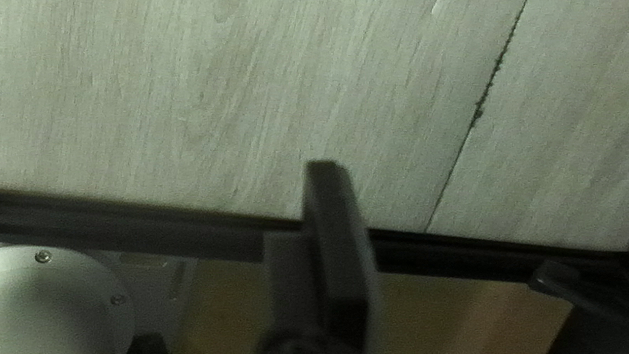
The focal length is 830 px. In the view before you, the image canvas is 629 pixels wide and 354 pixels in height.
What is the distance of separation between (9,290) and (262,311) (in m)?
0.176

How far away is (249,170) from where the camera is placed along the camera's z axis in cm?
49.4

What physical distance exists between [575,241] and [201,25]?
0.317m

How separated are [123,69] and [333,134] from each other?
13.1cm

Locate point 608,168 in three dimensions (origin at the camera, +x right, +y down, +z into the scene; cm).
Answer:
(19.3, -0.5, 57.3)

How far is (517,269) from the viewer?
577 mm

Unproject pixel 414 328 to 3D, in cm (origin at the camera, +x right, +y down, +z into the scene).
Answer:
(7.0, 10.9, 60.5)

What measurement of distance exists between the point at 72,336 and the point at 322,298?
1.093 feet

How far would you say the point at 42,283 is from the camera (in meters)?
0.447

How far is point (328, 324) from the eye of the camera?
0.372ft

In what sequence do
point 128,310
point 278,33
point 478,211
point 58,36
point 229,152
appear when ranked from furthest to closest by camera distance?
point 478,211
point 128,310
point 229,152
point 278,33
point 58,36

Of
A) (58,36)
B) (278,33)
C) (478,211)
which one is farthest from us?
(478,211)

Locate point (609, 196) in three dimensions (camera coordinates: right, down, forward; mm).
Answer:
(199, 13, 588)

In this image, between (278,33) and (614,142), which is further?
(614,142)

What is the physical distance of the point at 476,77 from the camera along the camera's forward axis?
1.656ft

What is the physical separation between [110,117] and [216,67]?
6.4cm

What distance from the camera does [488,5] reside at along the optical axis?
1.577 feet

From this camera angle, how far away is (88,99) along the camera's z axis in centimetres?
44.1

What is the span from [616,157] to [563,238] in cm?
6.7

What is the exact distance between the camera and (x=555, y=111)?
1.754 ft

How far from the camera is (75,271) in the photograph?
0.464m

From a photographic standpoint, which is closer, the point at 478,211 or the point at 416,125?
the point at 416,125

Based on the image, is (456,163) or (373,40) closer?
(373,40)
